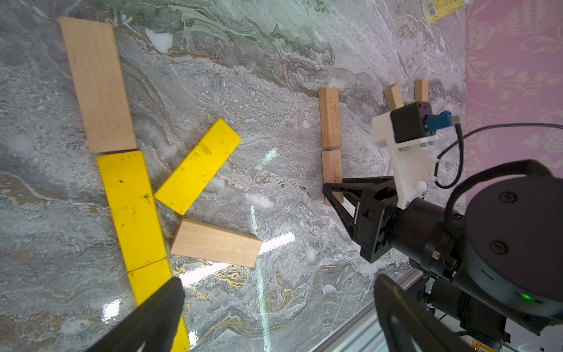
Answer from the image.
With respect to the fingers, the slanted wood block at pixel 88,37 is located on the left.
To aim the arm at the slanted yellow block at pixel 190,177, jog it 8 cm to the left and 0 cm up.
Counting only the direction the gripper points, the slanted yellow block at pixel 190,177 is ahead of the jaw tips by 10 cm.
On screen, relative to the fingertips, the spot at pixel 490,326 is lower.
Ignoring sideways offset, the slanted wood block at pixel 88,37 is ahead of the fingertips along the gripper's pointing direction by 11 cm.
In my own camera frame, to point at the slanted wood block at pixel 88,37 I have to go up.
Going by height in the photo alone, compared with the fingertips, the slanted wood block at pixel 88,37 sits higher.
